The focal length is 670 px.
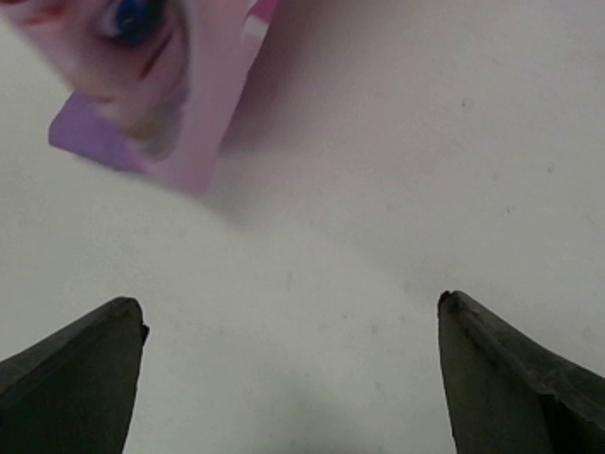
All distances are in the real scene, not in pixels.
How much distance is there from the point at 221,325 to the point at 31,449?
169 millimetres

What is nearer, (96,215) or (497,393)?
(497,393)

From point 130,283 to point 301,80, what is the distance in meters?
0.12

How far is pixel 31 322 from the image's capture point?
14.02 inches

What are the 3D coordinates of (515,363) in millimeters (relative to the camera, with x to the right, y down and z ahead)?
(32, 20, 100)

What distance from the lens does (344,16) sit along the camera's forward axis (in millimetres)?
251

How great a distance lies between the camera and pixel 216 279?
0.877 ft

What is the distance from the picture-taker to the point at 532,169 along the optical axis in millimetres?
198

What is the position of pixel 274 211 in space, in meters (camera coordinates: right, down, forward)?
(-0.011, -0.006, 0.256)

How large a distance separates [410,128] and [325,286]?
0.06 m

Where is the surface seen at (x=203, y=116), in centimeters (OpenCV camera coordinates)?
(-3.4, -3.7, 22.8)

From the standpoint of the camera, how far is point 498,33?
21.0cm

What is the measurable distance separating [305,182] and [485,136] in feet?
0.23

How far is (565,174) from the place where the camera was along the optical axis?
7.55 inches

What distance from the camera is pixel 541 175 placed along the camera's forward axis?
196mm

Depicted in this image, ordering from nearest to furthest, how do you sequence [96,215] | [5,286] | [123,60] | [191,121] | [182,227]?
1. [123,60]
2. [191,121]
3. [182,227]
4. [96,215]
5. [5,286]

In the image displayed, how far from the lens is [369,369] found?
0.22 meters

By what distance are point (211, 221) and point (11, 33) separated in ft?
0.77

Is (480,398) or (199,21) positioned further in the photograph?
(199,21)

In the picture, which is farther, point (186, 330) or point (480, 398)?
point (186, 330)

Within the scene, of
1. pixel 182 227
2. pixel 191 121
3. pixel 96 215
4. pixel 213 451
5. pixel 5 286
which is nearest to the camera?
pixel 191 121

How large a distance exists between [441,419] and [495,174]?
2.98 inches

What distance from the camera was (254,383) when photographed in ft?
0.81
